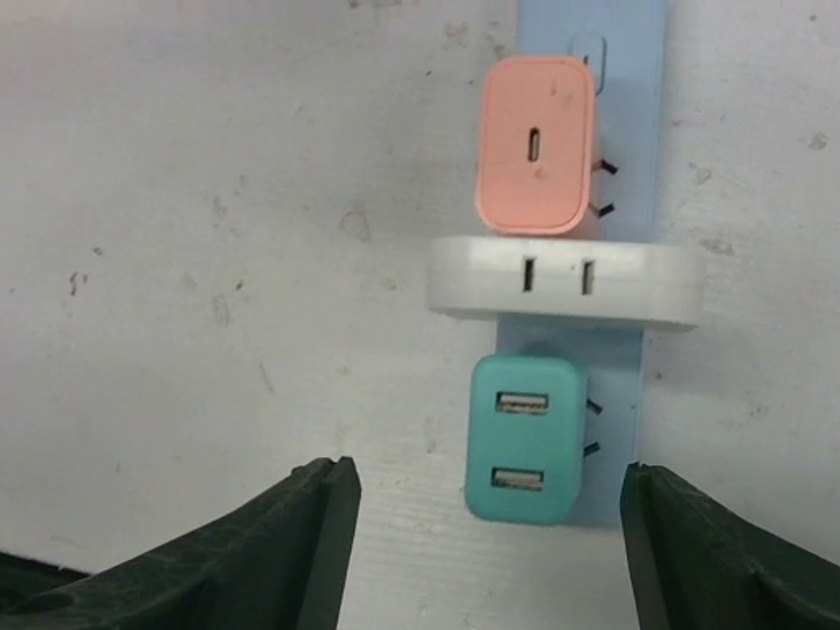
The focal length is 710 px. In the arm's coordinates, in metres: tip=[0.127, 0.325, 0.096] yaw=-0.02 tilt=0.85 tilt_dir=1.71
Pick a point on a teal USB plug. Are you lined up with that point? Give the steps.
Teal USB plug: at (525, 437)
Spot straight below the gripper: (501, 463)
Offset right in the picture ≈ 0.006 m
Offset up in the picture ≈ 0.007 m
Picture right, in the arm's axes = (cos(yaw), sin(yaw)) = (cos(-0.02), sin(-0.02)) = (1.000, -0.020)
Picture up, in the arm's axes = (-sin(yaw), cos(yaw)) = (0.020, 1.000)
Move = offset right * picture right + offset up * picture up = 0.006 * (1.000, -0.020) + 0.007 * (0.020, 1.000) = (0.006, 0.007) m
Target = tip + move = (0.127, 0.325) + (0.006, 0.007) = (0.133, 0.332) m
Length of the move = sqrt(0.006^2 + 0.007^2) = 0.009 m
Lined up (within 0.02 m)? 0.009 < 0.02, so yes
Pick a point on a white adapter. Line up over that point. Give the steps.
White adapter: at (567, 280)
Spot straight below the gripper: (501, 463)
Offset right in the picture ≈ 0.016 m
Offset up in the picture ≈ 0.042 m
Picture right, in the arm's axes = (cos(yaw), sin(yaw)) = (cos(-0.02), sin(-0.02)) = (1.000, -0.020)
Picture up, in the arm's axes = (-sin(yaw), cos(yaw)) = (0.020, 1.000)
Move = offset right * picture right + offset up * picture up = 0.016 * (1.000, -0.020) + 0.042 * (0.020, 1.000) = (0.017, 0.042) m
Target = tip + move = (0.127, 0.325) + (0.017, 0.042) = (0.144, 0.367) m
Length of the move = sqrt(0.017^2 + 0.042^2) = 0.045 m
Lined up to begin with (within 0.02 m)? 0.045 >= 0.02, so no
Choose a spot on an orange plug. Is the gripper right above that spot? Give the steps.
Orange plug: at (536, 145)
Spot straight below the gripper: (501, 463)
Offset right in the picture ≈ 0.007 m
Offset up in the picture ≈ 0.076 m
Picture right, in the arm's axes = (cos(yaw), sin(yaw)) = (cos(-0.02), sin(-0.02)) = (1.000, -0.020)
Picture up, in the arm's axes = (-sin(yaw), cos(yaw)) = (0.020, 1.000)
Move = offset right * picture right + offset up * picture up = 0.007 * (1.000, -0.020) + 0.076 * (0.020, 1.000) = (0.009, 0.076) m
Target = tip + move = (0.127, 0.325) + (0.009, 0.076) = (0.136, 0.401) m
Length of the move = sqrt(0.009^2 + 0.076^2) = 0.077 m
Lined up (within 0.02 m)? 0.077 >= 0.02, so no
